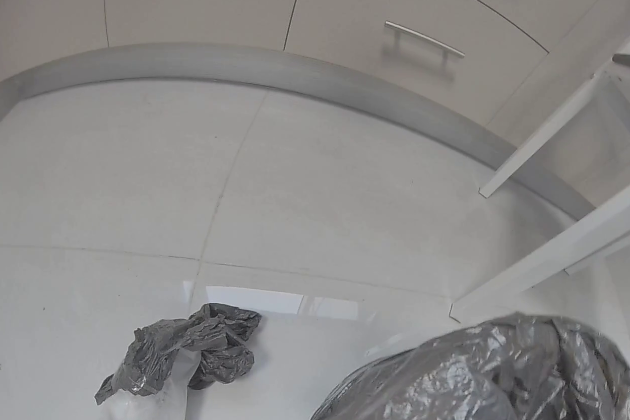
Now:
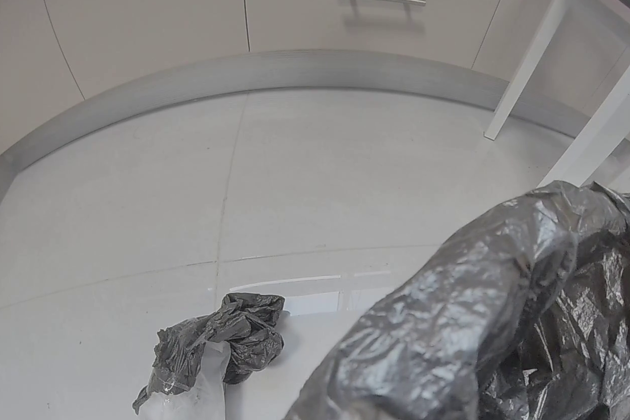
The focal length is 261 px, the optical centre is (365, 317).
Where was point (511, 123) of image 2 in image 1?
[507, 184]
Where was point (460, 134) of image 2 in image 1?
[457, 185]
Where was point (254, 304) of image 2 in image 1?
[231, 316]
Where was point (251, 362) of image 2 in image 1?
[219, 373]
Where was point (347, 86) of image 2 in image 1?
[364, 109]
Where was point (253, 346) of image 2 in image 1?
[224, 359]
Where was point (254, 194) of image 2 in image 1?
[251, 199]
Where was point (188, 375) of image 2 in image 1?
[158, 378]
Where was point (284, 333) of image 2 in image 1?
[255, 349]
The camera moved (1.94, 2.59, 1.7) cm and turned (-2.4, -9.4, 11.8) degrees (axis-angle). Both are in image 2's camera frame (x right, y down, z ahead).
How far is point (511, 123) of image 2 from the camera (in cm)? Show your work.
Match in image 1: (507, 184)
Lens distortion: too large to triangulate
Depth by eye ≈ 54.6 cm
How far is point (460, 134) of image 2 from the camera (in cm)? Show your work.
Match in image 1: (457, 185)
Lens distortion: too large to triangulate
Depth by eye ≈ 47.4 cm
